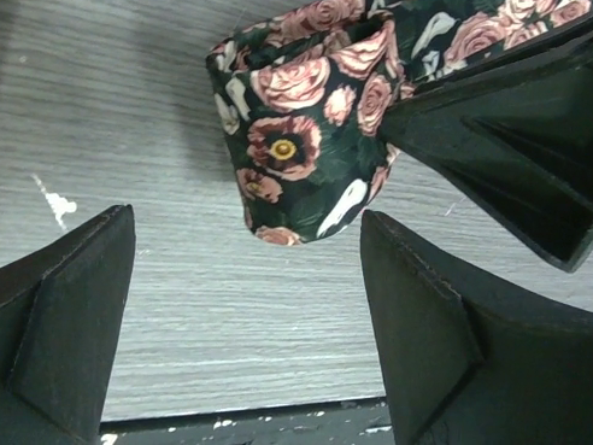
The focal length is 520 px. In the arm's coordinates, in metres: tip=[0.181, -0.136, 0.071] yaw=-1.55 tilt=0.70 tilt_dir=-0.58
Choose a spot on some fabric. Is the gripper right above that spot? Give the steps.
Fabric: at (312, 70)
Spot straight below the gripper: (180, 162)
Gap right in the image: about 0.023 m
Gap up in the image: about 0.042 m
Image right, in the arm's axes = (cos(yaw), sin(yaw)) = (cos(-1.55), sin(-1.55)) = (0.021, -1.000)
Image up, in the arm's axes = (-sin(yaw), cos(yaw)) = (1.000, 0.021)
Move = gap right * image right + gap up * image up = 0.023 * (0.021, -1.000) + 0.042 * (1.000, 0.021) = (0.042, -0.022) m
New position = tip + move = (0.181, -0.136) + (0.042, -0.022) = (0.223, -0.158) m
Length of the move = sqrt(0.042^2 + (-0.022)^2) = 0.047 m
Lined up (within 0.02 m)? 0.047 >= 0.02, so no
